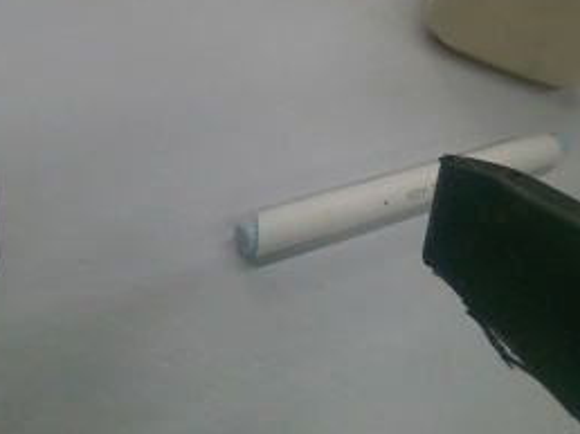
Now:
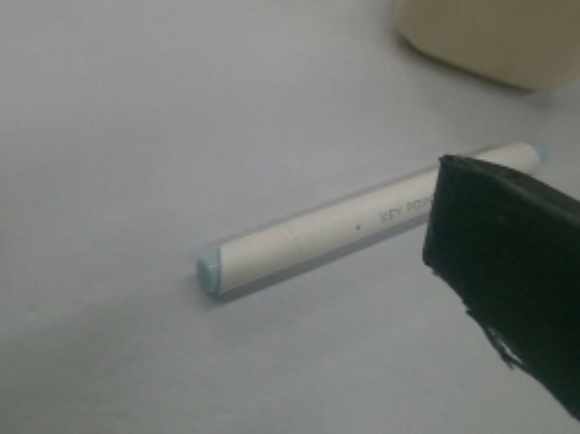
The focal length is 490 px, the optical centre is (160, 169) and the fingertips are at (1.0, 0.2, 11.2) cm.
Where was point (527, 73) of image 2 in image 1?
[551, 70]
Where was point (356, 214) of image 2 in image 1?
[384, 192]
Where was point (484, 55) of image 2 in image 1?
[511, 51]
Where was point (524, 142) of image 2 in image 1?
[548, 135]
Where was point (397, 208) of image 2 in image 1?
[422, 189]
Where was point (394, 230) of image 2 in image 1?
[419, 210]
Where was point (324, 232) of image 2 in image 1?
[354, 207]
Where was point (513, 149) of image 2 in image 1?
[536, 141]
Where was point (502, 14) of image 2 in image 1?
[530, 12]
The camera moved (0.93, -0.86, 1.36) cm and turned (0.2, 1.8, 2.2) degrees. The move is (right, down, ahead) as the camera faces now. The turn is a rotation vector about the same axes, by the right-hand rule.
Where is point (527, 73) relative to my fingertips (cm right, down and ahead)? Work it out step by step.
Match in image 1: (551, 70)
Lens distortion: small
With the camera's turn undone = (551, 70) rotated by (-0.2, -1.8, -2.2) degrees = (522, 60)
Shift in y = 60 - 73 = -13 px
Pixels from centre = 60 - 169 = -109 px
Depth = (focal length * move down - pixels from centre * move ahead) / shift = (490 * (-0.86) - (-109) * 1.36) / (-13) = (-421.4 - (-148.24)) / (-13) = -273.16 / (-13) = 21.0 cm
Right of the camera: about 15.9 cm
Down from the camera: about -4.2 cm
From the fingertips = (right, down, depth) - fingertips = (15.9, -4.2, 21.0) - (1.0, 0.2, 11.2) = (14.9, -4.4, 9.8) cm
Between the fingers? no
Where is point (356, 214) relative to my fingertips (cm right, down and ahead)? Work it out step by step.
Match in image 1: (384, 192)
Lens distortion: small
With the camera's turn undone = (384, 192) rotated by (-0.2, -1.8, -2.2) degrees = (366, 185)
Shift in y = 185 - 214 = -29 px
Pixels from centre = 185 - 169 = 16 px
Depth = (focal length * move down - pixels from centre * move ahead) / shift = (490 * (-0.86) - 16 * 1.36) / (-29) = (-421.4 - 21.76) / (-29) = -443.16 / (-29) = 15.3 cm
Right of the camera = (x - centre x) * depth / focal length = (356 - 160) * 15.3 / 490 = 6.1 cm
Down from the camera = (y - centre y) * depth / focal length = (214 - 169) * 15.3 / 490 = 1.4 cm
From the fingertips = (right, down, depth) - fingertips = (6.1, 1.4, 15.3) - (1.0, 0.2, 11.2) = (5.1, 1.2, 4.1) cm
Between the fingers? no
